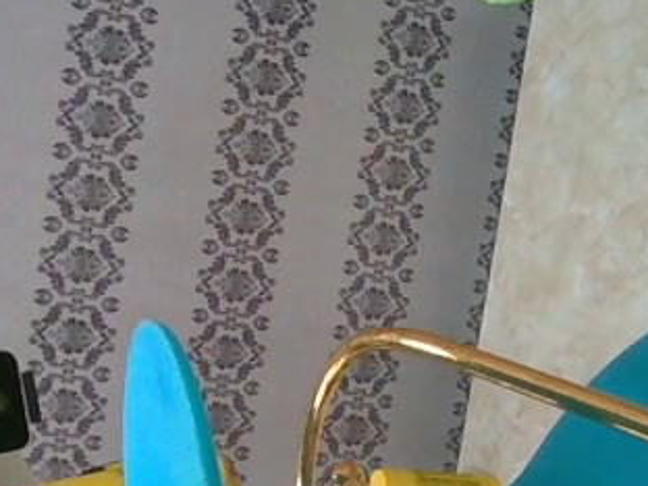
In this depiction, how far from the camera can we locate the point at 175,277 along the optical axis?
0.694 metres

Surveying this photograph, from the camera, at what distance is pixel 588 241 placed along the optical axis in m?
0.614

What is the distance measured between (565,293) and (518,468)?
0.459 feet

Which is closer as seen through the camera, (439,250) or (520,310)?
(520,310)

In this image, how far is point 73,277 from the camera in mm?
661

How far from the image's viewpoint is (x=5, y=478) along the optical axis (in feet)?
0.996

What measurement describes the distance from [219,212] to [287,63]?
0.142 metres

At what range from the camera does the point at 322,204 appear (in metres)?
0.743

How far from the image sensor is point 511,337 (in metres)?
0.679

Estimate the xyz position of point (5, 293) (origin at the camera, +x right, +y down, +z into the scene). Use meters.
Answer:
(-0.259, 0.040, 0.640)

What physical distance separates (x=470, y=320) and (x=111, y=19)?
425 millimetres

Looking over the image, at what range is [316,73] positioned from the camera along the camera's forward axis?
0.738 m

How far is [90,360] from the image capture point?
667 millimetres

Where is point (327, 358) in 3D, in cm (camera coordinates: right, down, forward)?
(0.2, 10.6, 74.8)

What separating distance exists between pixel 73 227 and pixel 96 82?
119mm

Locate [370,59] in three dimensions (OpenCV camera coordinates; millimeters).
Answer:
(39, -161, 756)

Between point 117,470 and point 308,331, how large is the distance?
0.502 m

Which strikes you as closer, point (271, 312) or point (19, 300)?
point (19, 300)

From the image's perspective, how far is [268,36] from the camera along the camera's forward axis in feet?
2.364

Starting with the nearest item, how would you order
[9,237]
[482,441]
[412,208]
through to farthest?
1. [9,237]
2. [482,441]
3. [412,208]

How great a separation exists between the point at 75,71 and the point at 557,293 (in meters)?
0.414

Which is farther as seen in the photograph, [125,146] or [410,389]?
[410,389]

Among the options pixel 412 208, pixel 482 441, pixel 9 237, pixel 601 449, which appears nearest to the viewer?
pixel 601 449
